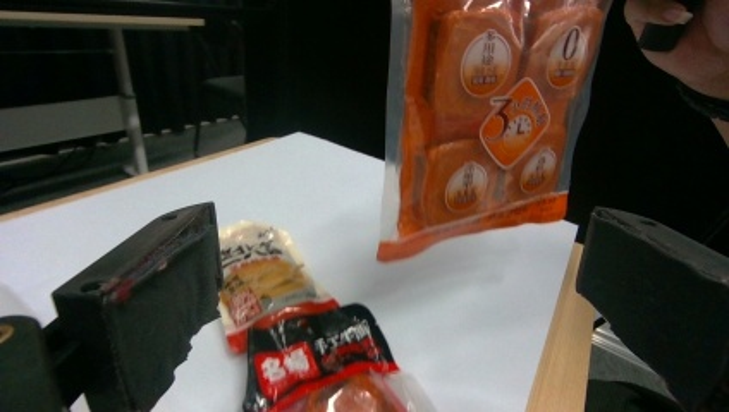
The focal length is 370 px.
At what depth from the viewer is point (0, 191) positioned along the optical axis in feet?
5.11

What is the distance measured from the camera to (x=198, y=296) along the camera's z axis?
0.08m

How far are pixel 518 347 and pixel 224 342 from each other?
0.779ft

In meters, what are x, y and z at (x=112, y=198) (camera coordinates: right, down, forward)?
(-0.300, -0.010, 0.441)

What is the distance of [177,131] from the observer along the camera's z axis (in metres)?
2.35

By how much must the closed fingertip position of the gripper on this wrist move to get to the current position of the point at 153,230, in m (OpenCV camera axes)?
(-0.052, -0.003, -0.039)

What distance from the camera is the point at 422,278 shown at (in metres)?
0.38

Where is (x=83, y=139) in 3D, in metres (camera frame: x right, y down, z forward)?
(-1.491, -0.355, 1.962)

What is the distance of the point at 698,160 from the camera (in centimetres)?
85.6

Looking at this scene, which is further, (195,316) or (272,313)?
(272,313)

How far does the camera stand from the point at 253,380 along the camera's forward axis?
240 mm

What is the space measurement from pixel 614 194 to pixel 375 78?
828 mm

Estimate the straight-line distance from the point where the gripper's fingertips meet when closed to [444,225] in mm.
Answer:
168

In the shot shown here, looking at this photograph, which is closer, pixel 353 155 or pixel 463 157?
pixel 463 157

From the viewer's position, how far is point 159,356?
0.07m

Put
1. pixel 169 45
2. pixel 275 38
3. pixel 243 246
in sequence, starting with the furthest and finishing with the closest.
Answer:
pixel 169 45 > pixel 275 38 > pixel 243 246

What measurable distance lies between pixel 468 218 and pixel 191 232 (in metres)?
0.23

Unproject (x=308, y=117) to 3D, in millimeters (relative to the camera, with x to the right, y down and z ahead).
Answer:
(-234, -372, 1554)

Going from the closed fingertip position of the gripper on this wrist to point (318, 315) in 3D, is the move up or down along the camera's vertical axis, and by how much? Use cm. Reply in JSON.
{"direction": "down", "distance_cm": 7.8}

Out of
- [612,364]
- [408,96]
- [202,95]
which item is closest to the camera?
[408,96]

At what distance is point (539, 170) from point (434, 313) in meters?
0.15

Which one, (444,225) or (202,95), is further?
(202,95)

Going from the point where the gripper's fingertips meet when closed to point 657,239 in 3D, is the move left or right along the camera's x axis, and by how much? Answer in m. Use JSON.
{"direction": "right", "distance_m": 0.047}

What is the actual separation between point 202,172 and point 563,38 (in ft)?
1.52

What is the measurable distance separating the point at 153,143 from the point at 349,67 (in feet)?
4.69

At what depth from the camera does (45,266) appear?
1.083 feet

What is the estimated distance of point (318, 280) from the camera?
1.170ft
